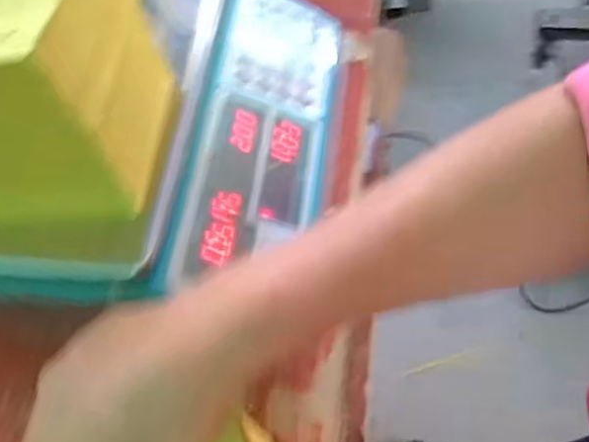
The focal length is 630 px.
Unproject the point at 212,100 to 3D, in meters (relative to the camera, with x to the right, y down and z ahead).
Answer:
(-0.060, -0.090, 0.460)

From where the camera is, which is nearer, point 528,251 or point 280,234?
point 528,251

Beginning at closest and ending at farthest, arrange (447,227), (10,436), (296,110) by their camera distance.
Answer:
(447,227) < (10,436) < (296,110)

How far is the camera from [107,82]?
342 mm

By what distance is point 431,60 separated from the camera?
69.25 inches

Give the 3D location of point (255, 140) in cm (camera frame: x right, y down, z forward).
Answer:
(-2.9, -6.1, 46.5)

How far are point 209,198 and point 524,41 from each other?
5.478 feet

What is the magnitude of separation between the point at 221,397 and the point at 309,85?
11.46 inches

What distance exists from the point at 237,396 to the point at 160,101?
0.203m

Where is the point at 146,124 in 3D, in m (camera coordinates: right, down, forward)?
(-0.088, -0.059, 0.375)

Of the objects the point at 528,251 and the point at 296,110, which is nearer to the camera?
the point at 528,251

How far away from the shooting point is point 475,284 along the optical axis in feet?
1.027

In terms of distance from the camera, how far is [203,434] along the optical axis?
279 millimetres

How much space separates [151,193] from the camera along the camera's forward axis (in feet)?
1.259

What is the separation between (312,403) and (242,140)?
18.5 centimetres

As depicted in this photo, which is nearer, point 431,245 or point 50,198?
point 431,245

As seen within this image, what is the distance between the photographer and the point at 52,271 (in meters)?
0.381

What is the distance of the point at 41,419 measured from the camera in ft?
0.902

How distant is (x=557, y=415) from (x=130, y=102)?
110.5cm

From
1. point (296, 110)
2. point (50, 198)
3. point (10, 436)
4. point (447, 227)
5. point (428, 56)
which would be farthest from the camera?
point (428, 56)

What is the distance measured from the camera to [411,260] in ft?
0.964

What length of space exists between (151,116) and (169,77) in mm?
47

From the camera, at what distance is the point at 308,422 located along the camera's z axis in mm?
420
